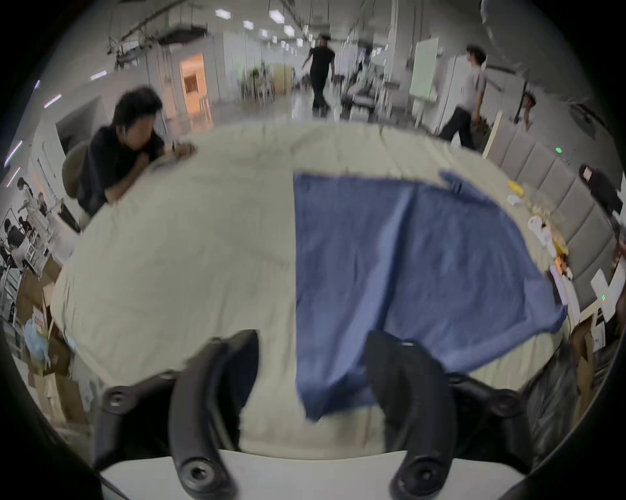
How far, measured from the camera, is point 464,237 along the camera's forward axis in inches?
11.67

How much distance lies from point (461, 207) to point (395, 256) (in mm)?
276

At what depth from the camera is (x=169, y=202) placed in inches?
13.46

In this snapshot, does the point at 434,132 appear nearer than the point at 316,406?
No

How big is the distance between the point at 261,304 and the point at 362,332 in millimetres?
126

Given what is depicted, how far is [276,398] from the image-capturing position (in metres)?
0.152

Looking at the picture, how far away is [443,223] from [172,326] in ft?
1.625

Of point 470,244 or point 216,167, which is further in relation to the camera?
point 216,167

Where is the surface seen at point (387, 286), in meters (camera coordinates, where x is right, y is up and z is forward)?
(0.100, -0.049, 0.235)

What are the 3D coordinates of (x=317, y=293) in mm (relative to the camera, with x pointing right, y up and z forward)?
(5, -53, 228)

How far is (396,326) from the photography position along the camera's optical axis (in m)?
0.203

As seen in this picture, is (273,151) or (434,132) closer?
(273,151)

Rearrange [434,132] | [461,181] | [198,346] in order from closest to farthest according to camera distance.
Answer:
[198,346]
[461,181]
[434,132]

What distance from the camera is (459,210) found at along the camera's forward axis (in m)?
0.342

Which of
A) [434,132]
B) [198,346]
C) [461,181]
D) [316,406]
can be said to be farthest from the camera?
[434,132]

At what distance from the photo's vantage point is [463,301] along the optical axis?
8.49 inches

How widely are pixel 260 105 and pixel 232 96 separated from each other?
6.435 ft

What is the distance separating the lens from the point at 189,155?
0.527 meters

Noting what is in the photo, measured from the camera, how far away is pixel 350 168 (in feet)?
1.401

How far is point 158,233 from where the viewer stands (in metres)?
0.283

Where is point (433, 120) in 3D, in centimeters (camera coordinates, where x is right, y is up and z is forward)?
(229.2, 248.5, 246.1)

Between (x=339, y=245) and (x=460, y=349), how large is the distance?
23.1 cm

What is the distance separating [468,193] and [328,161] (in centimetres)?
41.2
